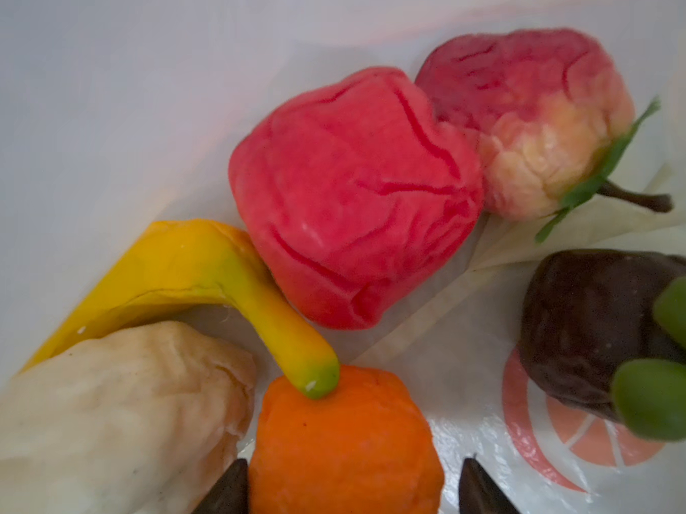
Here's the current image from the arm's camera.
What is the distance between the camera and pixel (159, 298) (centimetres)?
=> 11.6 centimetres
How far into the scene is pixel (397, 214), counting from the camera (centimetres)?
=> 8.4 centimetres
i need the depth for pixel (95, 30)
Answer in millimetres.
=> 171 millimetres
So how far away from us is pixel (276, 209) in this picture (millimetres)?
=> 88 millimetres
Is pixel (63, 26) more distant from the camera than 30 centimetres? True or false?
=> false
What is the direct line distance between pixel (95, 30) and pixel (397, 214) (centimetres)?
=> 17.9 centimetres
